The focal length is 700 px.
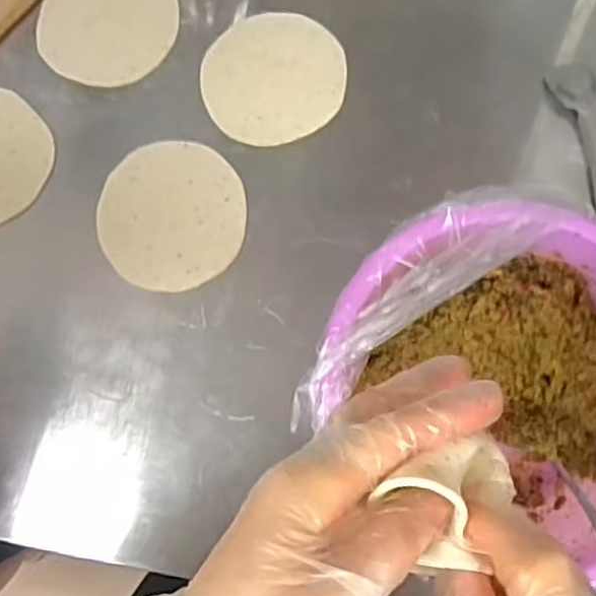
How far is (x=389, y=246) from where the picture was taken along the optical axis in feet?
1.67

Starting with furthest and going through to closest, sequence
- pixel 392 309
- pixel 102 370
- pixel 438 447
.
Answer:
pixel 102 370 > pixel 392 309 > pixel 438 447

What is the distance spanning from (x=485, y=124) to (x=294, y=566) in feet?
1.69

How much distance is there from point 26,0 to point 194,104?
19.4 cm

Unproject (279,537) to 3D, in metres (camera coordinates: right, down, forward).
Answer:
(-0.006, 0.076, 0.227)

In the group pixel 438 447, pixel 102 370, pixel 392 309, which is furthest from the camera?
pixel 102 370

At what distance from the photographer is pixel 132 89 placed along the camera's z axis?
0.66 m

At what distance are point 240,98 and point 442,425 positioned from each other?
468mm

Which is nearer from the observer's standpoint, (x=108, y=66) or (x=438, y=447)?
(x=438, y=447)

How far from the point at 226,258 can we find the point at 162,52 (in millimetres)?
212

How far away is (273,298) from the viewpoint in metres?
0.62

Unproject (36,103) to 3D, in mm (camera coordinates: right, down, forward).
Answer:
(-243, -182, 654)

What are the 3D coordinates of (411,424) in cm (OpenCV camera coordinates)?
(4.0, 4.4, 24.9)

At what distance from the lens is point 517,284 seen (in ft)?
1.79

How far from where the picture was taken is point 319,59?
0.65 metres

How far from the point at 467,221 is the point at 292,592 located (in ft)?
1.15

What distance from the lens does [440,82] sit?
2.143ft

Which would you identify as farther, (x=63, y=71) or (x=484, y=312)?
(x=63, y=71)

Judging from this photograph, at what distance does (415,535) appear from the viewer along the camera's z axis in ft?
0.78

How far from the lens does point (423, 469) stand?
0.25m

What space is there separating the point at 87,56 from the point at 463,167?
0.37 meters

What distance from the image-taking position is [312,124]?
25.48 inches
